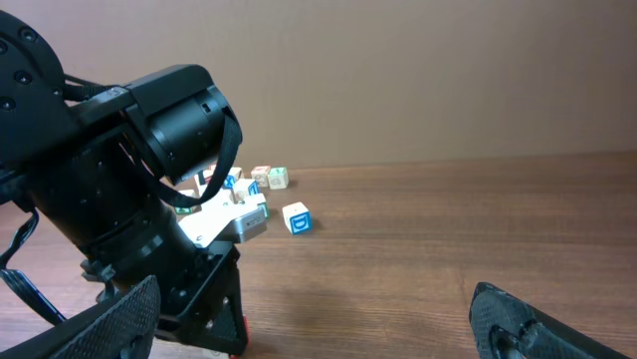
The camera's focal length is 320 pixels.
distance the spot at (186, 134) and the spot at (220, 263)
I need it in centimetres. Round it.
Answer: roughly 9 cm
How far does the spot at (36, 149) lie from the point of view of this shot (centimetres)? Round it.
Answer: It's about 15 cm away.
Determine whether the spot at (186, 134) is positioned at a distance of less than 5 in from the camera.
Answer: No
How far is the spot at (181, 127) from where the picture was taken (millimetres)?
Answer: I'd estimate 200 mm.
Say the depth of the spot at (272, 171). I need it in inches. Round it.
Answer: About 23 in from the camera.
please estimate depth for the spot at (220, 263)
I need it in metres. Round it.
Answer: It's about 0.23 m away.
